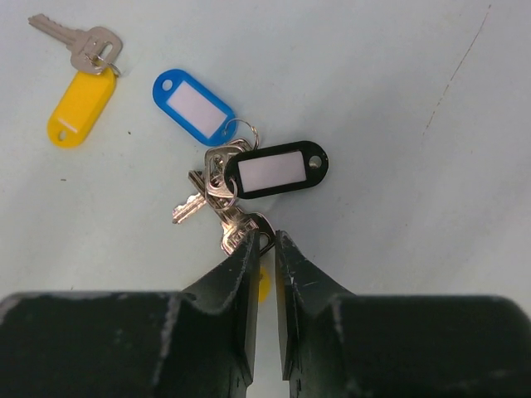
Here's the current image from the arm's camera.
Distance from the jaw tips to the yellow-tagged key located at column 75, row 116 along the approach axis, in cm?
Roughly 5.5 cm.
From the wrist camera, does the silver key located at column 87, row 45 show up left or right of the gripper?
Easy: left.
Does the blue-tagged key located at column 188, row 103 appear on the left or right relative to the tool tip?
Left, judging by the image.
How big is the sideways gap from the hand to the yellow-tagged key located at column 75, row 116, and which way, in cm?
I'd say 9.7 cm left.
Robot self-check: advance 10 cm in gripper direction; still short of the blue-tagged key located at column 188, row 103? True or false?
false
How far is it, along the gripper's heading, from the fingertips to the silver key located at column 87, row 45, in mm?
Approx. 84 mm.
